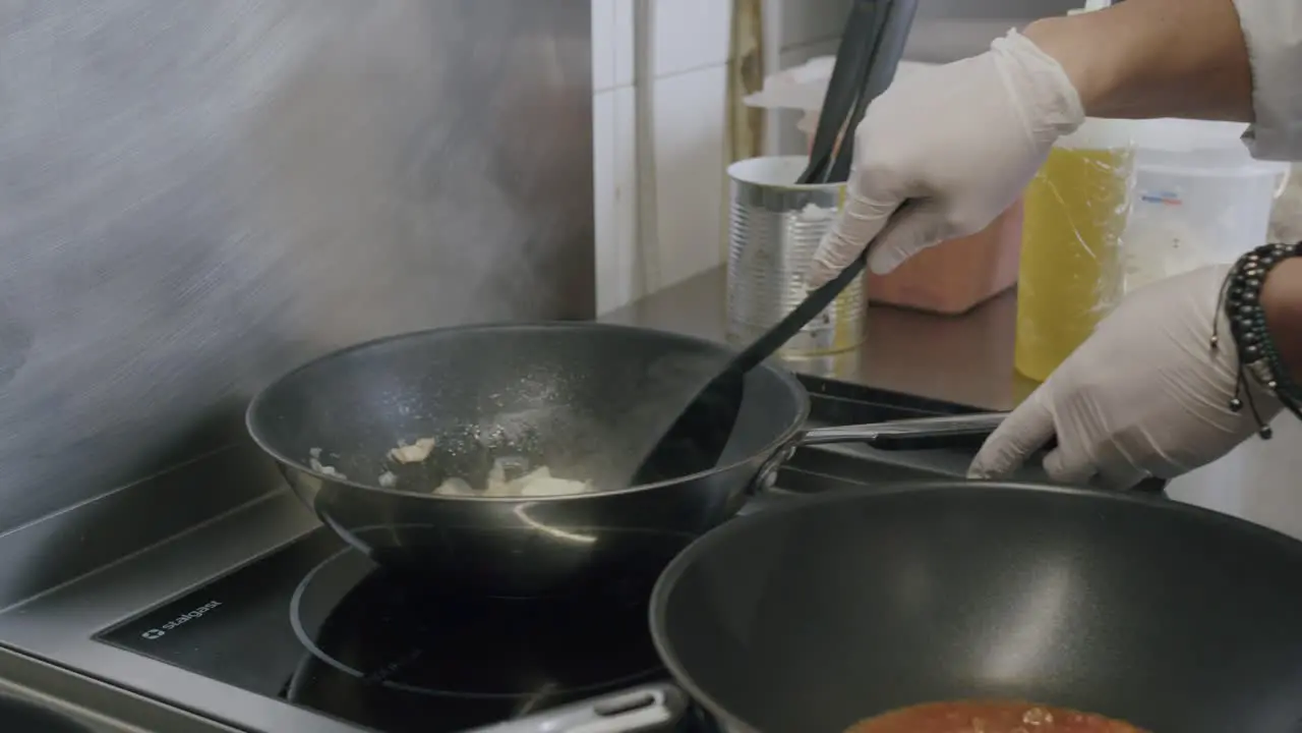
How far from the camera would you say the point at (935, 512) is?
1.04 metres
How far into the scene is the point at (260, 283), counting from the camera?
1.17 metres
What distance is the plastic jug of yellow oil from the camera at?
1.33 metres
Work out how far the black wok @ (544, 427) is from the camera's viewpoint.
1.22 metres
